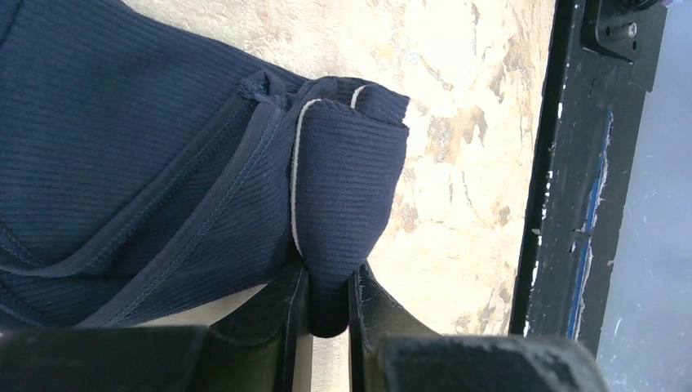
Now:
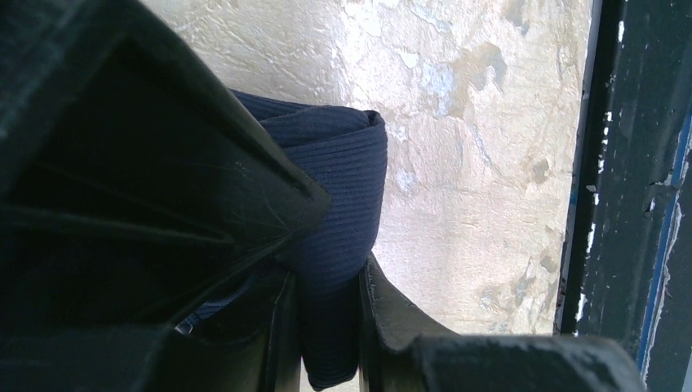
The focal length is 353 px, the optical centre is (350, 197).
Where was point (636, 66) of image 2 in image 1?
[567, 138]
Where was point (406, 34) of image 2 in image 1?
[420, 90]
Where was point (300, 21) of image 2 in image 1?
[341, 66]
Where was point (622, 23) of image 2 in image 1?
[560, 104]
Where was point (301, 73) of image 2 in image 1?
hidden
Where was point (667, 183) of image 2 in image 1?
[583, 230]
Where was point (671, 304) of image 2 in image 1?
[584, 329]
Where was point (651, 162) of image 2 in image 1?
[574, 213]
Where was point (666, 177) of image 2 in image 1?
[582, 225]
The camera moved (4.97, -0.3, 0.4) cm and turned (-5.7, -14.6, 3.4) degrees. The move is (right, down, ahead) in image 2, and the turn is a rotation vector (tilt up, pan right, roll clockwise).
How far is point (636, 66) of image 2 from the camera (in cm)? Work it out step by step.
Same point in image 1: (567, 138)
Lens distortion: small
Without the rotation = (567, 138) rotated by (5.7, 14.6, -3.4) degrees = (721, 63)
Shift in x = 721 - 636 = 85 px
Pixels from centre = 721 - 350 = 371 px
Depth = (focal length * move right - pixels from centre * move ahead) / shift = (353 * 4.97 - 371 * 0.4) / 85 = (1754.41 - 148.4) / 85 = 1606.01 / 85 = 18.9 cm
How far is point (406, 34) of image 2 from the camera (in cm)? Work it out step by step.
Same point in image 1: (420, 90)
Lens distortion: small
Without the rotation = (420, 90) rotated by (5.7, 14.6, -3.4) degrees = (517, 31)
Shift in x = 517 - 406 = 111 px
Pixels from centre = 517 - 350 = 167 px
Depth = (focal length * move right - pixels from centre * move ahead) / shift = (353 * 4.97 - 167 * 0.4) / 111 = (1754.41 - 66.8) / 111 = 1687.61 / 111 = 15.2 cm
